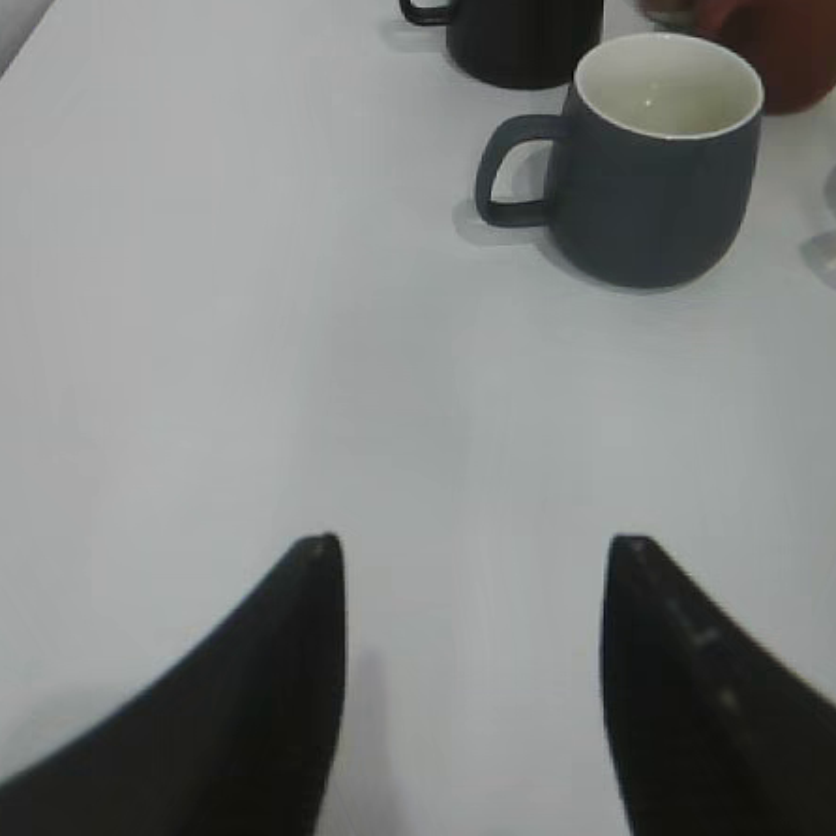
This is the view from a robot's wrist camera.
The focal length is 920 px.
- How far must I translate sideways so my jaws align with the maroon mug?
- 160 millimetres to the right
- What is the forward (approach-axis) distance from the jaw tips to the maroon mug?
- about 398 millimetres
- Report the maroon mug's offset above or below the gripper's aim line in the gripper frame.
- 74 millimetres up
